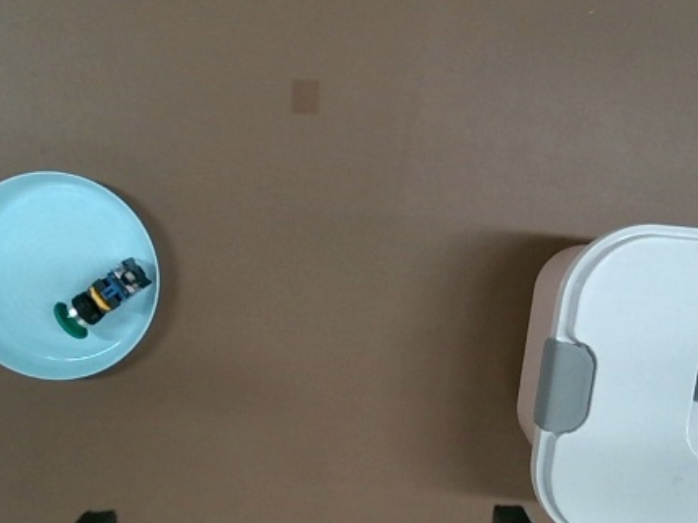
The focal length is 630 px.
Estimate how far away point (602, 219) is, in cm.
58.0
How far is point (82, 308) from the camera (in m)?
0.537
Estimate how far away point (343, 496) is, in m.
0.606
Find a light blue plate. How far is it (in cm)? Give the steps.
Position in the image: (44, 232)
Edge pixels: (53, 173), (53, 378)
Size in the image = 378 - 173 = 205 px
Real size ~ 18.2 cm
Depth = focal length * real size / size in the image = 630 * 18.2 / 205 = 55.9 cm
